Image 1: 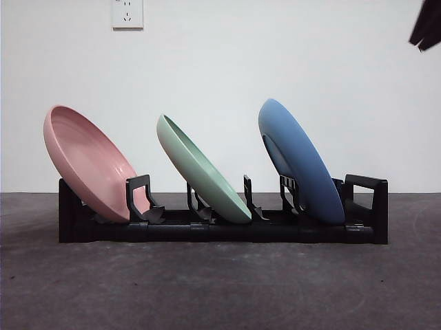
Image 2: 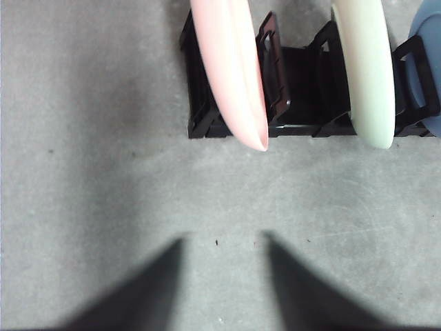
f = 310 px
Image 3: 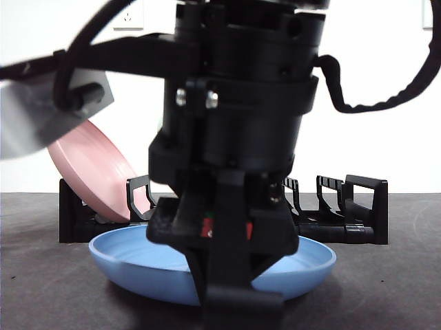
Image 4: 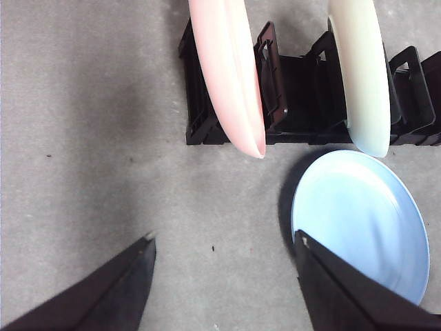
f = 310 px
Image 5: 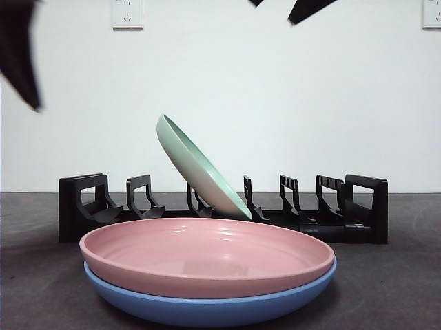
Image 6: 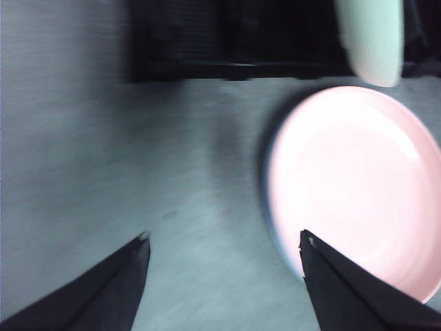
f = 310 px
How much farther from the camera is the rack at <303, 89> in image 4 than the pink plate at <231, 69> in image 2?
0.179 m
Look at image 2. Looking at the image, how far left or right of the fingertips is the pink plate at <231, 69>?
right by 0.003 m
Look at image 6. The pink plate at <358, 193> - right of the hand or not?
yep
